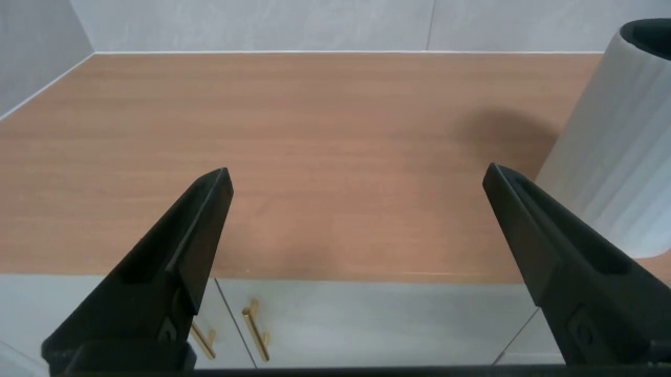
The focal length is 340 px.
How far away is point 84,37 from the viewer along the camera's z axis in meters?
0.804

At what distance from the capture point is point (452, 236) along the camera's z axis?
1.380 feet

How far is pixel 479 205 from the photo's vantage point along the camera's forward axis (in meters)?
0.458

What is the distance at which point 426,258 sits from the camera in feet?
1.304

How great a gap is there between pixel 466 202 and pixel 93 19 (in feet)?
2.974

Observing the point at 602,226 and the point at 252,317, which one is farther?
the point at 252,317

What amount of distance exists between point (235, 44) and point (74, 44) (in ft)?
1.195

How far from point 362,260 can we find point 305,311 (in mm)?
114

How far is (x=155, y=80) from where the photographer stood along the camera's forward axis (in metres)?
0.724

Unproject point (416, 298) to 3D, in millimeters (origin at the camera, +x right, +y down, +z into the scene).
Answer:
(99, 130, 411)

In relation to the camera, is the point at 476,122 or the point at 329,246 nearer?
the point at 329,246

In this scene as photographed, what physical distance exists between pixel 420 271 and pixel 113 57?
865 millimetres

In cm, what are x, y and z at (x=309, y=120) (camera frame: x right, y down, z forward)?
(-4.5, -12.5, 60.6)

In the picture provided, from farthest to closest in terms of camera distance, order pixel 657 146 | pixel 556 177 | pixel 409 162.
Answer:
pixel 409 162, pixel 556 177, pixel 657 146

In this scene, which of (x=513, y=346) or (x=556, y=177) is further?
(x=513, y=346)

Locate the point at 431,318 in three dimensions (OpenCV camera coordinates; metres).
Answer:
(0.130, 0.173, 0.460)

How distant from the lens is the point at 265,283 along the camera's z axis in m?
0.383

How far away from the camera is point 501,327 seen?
0.482m

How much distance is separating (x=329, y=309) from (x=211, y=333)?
0.209 meters

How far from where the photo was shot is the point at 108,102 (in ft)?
2.152

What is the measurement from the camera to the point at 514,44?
796 millimetres

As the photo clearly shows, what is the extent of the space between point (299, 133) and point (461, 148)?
0.269m

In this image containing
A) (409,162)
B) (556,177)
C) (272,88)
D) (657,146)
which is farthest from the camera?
(272,88)
